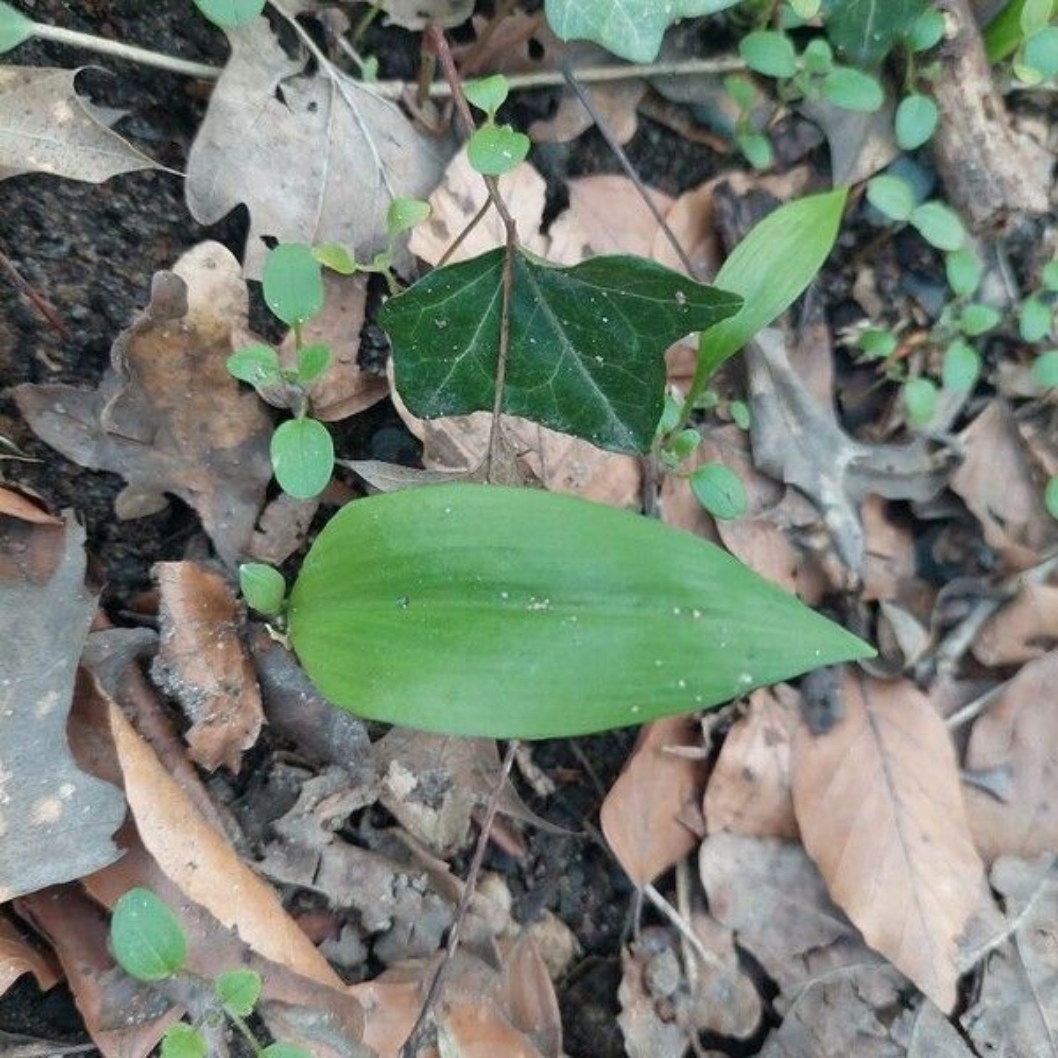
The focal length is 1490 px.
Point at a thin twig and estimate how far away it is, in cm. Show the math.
Location: (461, 908)
Edge pixels: (411, 1057), (514, 739)
Size in the image = sqrt((514 - 411)**2 + (1057 - 739)**2) = 334 px
True size ~ 6.1 cm
Depth = focal length * true size / size in the image = 1490 * 6.1 / 334 = 27.2 cm
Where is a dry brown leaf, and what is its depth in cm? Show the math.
Location: (891, 829)
Edge pixels: (849, 674), (944, 1009)
Size in the image = sqrt((944 - 849)**2 + (1009 - 674)**2) = 348 px
True size ~ 7.2 cm
Depth = focal length * true size / size in the image = 1490 * 7.2 / 348 = 30.8 cm
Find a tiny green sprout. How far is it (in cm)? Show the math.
Location: (147, 937)
Edge pixels: (129, 891), (164, 979)
Size in the image = sqrt((164 - 129)**2 + (979 - 891)**2) = 95 px
True size ~ 1.5 cm
Depth = focal length * true size / size in the image = 1490 * 1.5 / 95 = 23.5 cm
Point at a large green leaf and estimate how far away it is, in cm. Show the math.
Location: (538, 618)
Edge pixels: (295, 596), (866, 649)
Size in the image = sqrt((866 - 295)**2 + (649 - 596)**2) = 573 px
True size ~ 9.1 cm
Depth = focal length * true size / size in the image = 1490 * 9.1 / 573 = 23.7 cm
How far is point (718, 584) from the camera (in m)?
0.235
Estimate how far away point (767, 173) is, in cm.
32.7
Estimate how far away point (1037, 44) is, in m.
0.306
